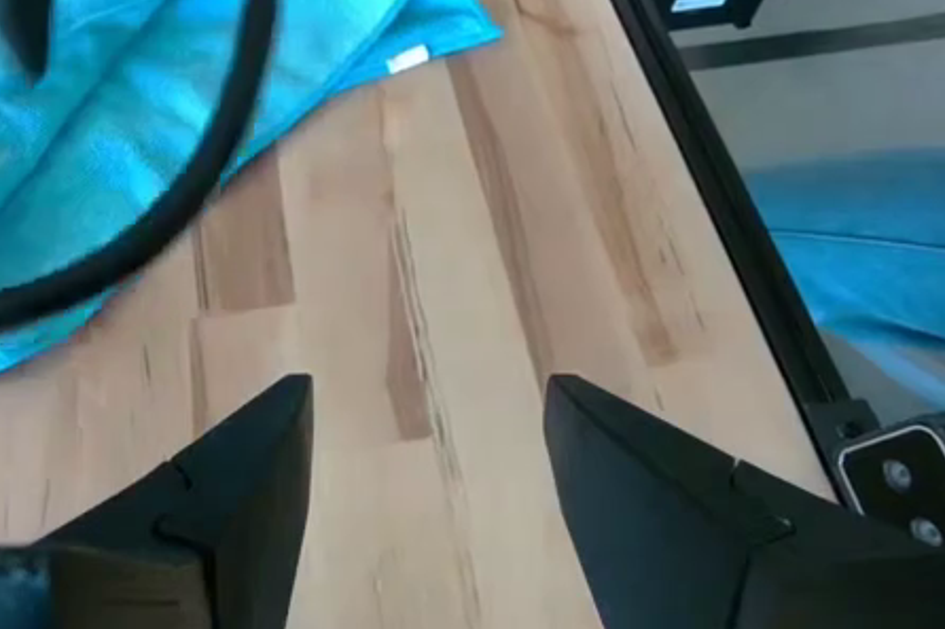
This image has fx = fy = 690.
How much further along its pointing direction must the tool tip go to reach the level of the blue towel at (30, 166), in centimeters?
I'd say 20.7 centimeters.

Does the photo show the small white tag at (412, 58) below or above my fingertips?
In the photo, the small white tag at (412, 58) is above the fingertips.

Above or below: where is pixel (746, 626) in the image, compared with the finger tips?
Pixel (746, 626) appears below the finger tips in the image.

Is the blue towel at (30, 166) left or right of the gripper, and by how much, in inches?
6.5 inches left, roughly.

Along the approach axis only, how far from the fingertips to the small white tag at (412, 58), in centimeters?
Still 26.0 centimeters.

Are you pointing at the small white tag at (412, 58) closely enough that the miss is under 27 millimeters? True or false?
false

